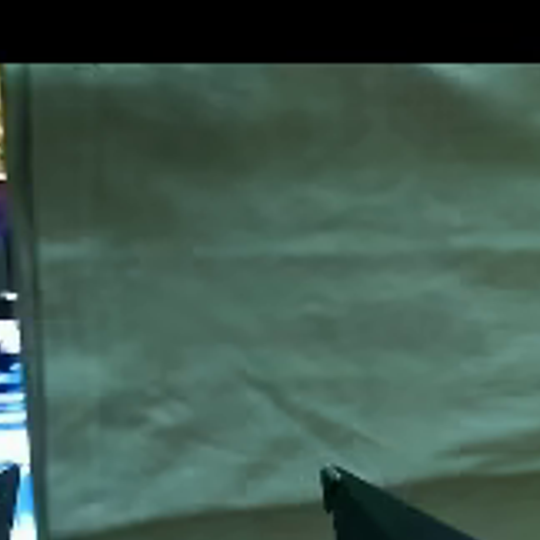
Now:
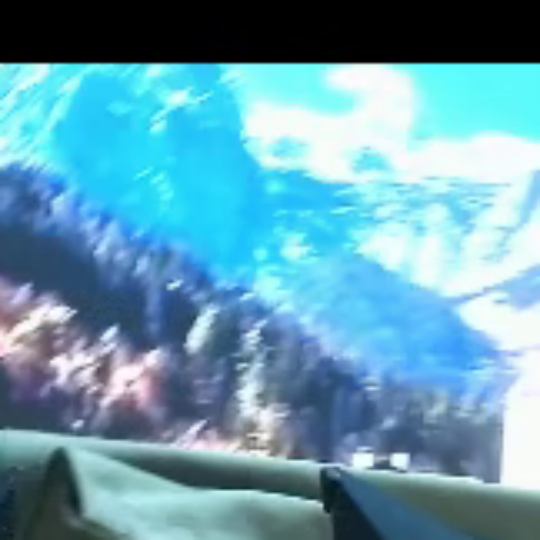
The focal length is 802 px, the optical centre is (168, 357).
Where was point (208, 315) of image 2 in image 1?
out of view
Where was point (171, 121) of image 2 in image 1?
out of view
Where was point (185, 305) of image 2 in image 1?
out of view
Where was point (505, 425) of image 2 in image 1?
out of view
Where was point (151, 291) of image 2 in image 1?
out of view
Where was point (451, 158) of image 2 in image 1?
out of view
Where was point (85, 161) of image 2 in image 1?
out of view
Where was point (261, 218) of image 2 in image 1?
out of view
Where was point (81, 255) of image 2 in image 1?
out of view
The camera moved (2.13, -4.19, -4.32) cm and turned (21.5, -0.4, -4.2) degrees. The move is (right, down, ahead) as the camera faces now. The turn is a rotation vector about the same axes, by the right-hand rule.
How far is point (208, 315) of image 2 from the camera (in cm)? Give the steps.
Match in image 1: out of view, so can't triangulate
Estimated depth ≈ 38.7 cm
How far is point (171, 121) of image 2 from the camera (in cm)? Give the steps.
Match in image 1: out of view, so can't triangulate
Estimated depth ≈ 39.6 cm
